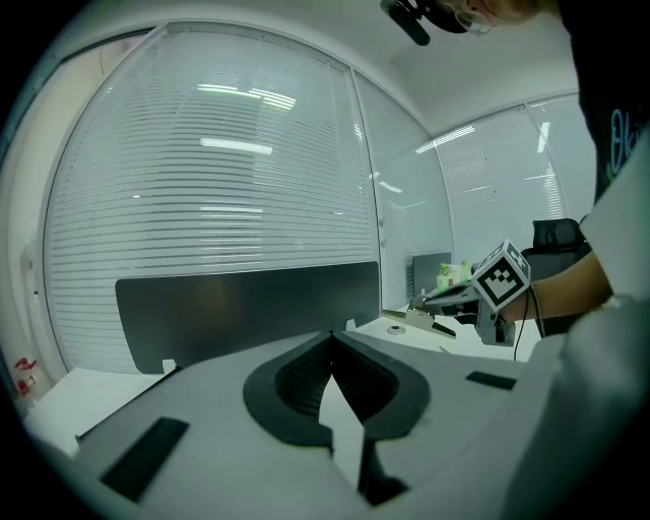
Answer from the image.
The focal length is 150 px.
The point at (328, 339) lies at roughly 0.10 m from the camera.
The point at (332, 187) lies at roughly 0.54 m from the camera.
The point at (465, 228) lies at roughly 1.22 m from the camera.
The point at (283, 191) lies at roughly 0.44 m from the camera.
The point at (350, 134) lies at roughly 0.60 m from the camera.
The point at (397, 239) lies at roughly 0.73 m from the camera.
